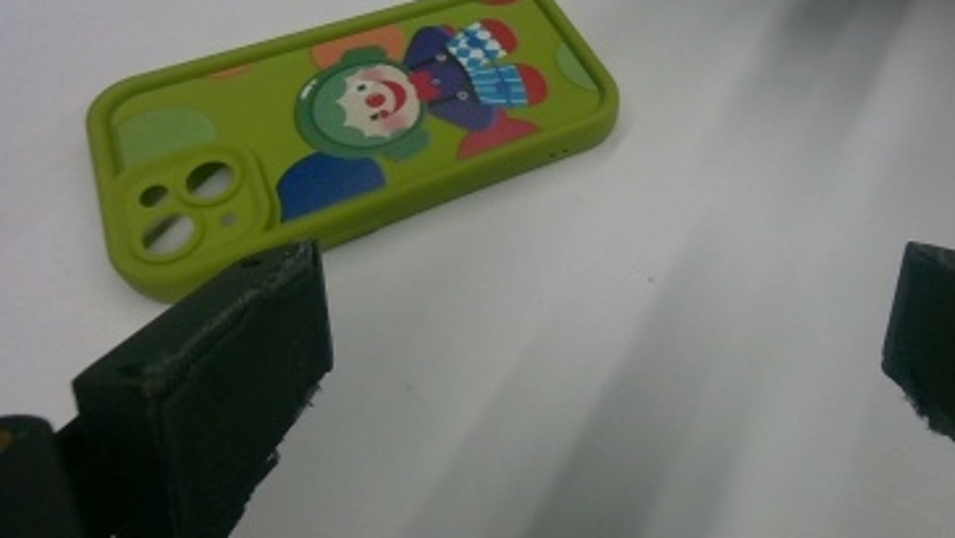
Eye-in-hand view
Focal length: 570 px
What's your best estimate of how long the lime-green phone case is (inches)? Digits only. 5.9
